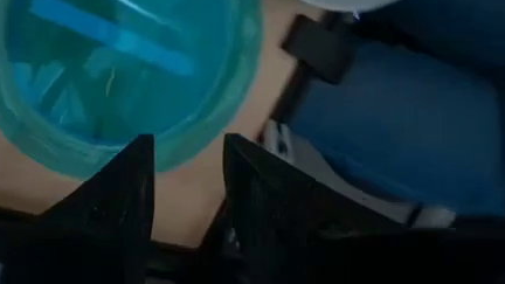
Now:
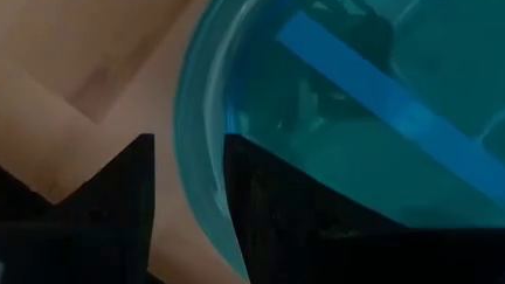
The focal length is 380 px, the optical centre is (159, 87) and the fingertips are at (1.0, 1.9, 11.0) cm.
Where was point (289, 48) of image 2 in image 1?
[39, 16]
